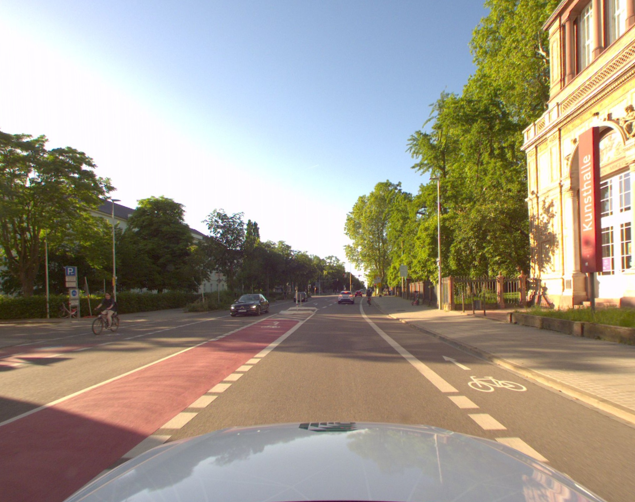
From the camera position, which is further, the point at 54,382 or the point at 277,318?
the point at 277,318

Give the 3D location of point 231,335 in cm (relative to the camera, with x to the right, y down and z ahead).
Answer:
(-287, 282, 1141)

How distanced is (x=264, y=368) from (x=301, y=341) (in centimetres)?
366

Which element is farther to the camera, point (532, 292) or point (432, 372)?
point (532, 292)

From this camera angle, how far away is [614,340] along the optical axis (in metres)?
7.90

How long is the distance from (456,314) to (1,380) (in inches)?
674

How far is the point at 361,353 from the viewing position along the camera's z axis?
313 inches

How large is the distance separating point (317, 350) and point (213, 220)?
107 feet

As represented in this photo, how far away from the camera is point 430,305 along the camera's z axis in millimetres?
26493

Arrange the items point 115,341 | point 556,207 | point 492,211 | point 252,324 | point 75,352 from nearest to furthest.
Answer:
point 75,352
point 115,341
point 252,324
point 556,207
point 492,211

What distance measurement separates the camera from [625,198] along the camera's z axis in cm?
1445

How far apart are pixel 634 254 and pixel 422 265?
1277 centimetres

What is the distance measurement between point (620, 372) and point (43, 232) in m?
35.8

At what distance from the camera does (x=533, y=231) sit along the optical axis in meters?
20.5

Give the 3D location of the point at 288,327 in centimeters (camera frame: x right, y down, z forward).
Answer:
(-116, 311, 1397)

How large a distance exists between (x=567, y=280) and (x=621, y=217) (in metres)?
3.48

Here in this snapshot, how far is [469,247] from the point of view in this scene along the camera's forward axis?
23.4m

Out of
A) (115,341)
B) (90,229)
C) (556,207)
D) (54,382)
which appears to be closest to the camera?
(54,382)

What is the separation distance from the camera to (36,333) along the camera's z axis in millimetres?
16208

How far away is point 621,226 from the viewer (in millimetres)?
14554

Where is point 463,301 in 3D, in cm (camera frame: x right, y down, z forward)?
(878, 304, 2044)

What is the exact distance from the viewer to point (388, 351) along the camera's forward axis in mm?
8191
